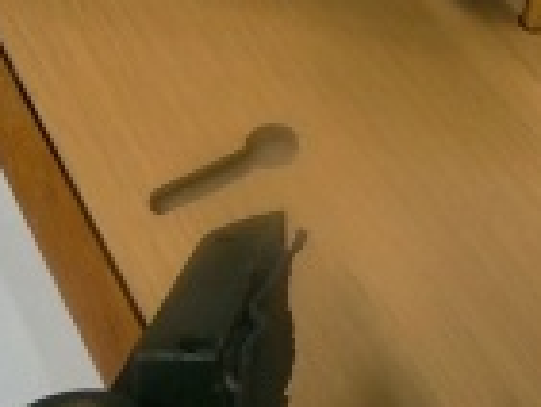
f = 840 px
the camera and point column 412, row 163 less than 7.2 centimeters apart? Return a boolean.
False

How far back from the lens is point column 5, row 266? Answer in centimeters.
About 16.6 centimeters

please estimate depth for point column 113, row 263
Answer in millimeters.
About 140 millimeters

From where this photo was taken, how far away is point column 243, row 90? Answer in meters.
About 0.157 meters

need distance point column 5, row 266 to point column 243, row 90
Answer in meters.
About 0.057 meters

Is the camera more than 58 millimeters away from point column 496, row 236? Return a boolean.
True

